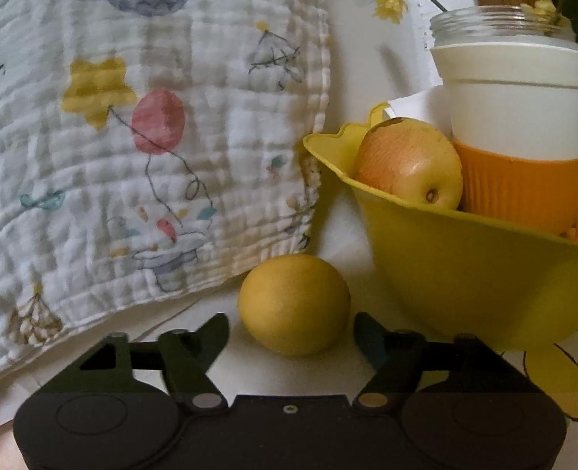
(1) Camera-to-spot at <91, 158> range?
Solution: 8.6 cm
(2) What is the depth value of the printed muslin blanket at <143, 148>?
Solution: 9.7 cm
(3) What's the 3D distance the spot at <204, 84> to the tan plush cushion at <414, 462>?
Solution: can't see any tan plush cushion
